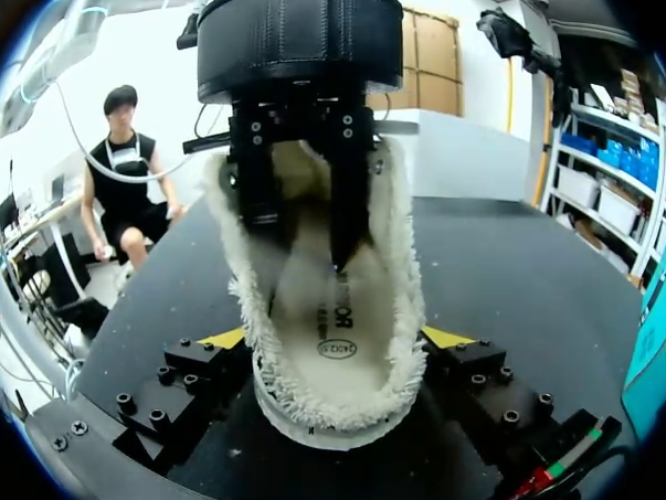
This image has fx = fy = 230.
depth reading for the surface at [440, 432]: 0.075 metres
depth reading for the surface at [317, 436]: 0.063 metres
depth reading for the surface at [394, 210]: 0.101 metres
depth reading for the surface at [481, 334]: 0.123 metres
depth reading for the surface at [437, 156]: 0.327 metres
